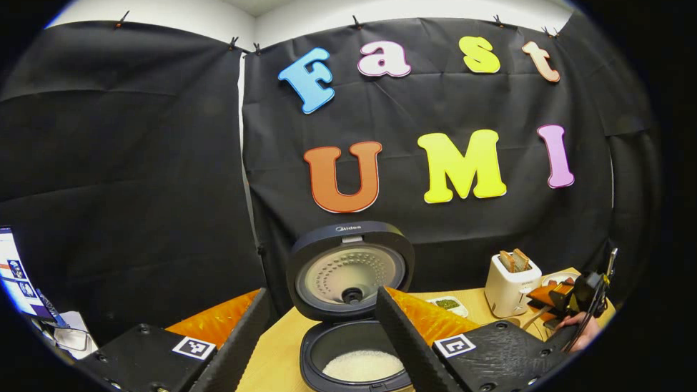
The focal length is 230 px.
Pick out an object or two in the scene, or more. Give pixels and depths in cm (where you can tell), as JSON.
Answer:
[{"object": "table", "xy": [272, 390]}, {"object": "open rice cooker", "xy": [352, 322], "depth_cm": 37.6}]

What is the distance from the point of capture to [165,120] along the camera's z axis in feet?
1.917

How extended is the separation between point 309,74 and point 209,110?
1.536ft

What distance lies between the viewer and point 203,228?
726 mm

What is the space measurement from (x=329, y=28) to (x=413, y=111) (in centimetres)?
71.7

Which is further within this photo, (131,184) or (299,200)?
(299,200)

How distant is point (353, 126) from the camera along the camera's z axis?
0.856 metres

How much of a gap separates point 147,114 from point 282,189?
25.87 inches

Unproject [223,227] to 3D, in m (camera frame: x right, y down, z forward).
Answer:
(-0.496, 0.149, 0.807)

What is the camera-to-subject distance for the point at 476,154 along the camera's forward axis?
731 millimetres

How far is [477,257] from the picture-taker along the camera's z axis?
739mm

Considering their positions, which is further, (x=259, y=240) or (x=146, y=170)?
(x=259, y=240)

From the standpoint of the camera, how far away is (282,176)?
3.031 feet

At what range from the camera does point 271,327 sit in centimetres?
52.1

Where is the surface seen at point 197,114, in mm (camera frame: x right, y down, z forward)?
(-593, -371, 710)

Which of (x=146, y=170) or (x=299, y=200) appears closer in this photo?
(x=146, y=170)

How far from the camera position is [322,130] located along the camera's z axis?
0.883 metres

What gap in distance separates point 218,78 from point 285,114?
1.284 ft
